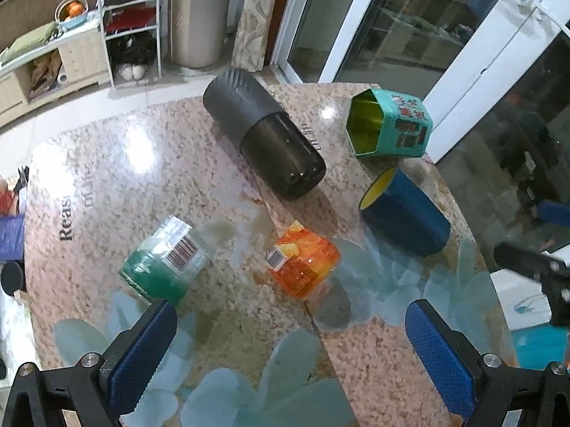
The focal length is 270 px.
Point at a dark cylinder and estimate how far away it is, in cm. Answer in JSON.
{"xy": [280, 155], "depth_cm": 28.3}
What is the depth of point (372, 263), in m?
0.327
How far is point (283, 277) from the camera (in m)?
0.248
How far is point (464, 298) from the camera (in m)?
0.345
